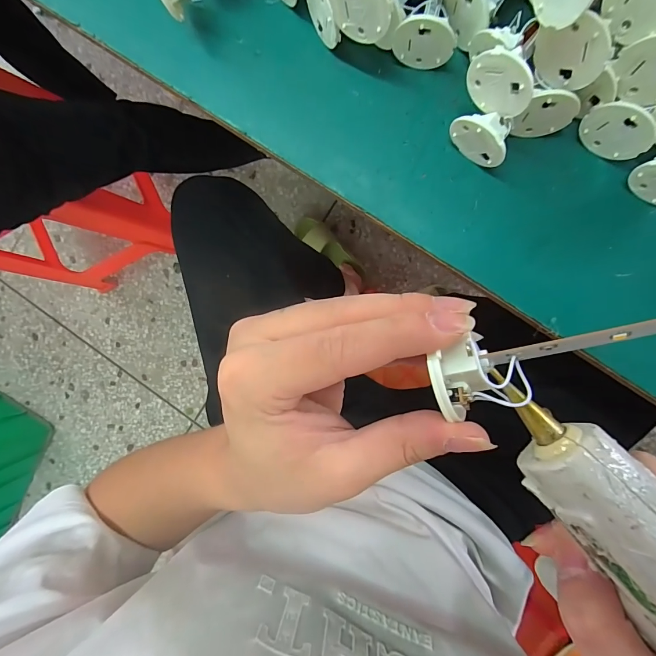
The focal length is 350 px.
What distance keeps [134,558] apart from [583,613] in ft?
0.839

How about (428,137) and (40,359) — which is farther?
(40,359)

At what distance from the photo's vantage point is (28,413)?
1.206 m

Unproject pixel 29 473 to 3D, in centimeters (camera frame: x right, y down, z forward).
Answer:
(-104.5, 50.9, 121.1)

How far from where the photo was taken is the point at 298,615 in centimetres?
19.5

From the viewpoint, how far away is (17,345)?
1183mm

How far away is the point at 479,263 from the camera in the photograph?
0.247 m

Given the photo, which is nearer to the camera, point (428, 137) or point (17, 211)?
point (428, 137)

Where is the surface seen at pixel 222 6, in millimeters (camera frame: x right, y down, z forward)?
(-80, -244, 262)

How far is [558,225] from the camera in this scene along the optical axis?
9.42 inches

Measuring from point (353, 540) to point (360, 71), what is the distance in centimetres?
34.5

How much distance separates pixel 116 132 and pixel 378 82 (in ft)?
1.884

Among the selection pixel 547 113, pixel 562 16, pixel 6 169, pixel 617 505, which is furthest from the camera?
pixel 6 169

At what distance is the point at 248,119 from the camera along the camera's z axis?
26.3 centimetres

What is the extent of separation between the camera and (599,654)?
124mm

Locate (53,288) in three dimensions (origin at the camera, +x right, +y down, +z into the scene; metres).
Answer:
(-0.923, -0.131, 1.157)

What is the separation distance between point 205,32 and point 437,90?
0.605ft

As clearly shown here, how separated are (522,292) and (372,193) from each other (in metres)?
0.125

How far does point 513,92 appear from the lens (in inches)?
7.66

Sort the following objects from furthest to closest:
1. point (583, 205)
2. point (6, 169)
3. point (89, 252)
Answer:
point (89, 252) > point (6, 169) > point (583, 205)

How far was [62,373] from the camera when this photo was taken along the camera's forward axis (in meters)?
1.157

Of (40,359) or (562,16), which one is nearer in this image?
(562,16)
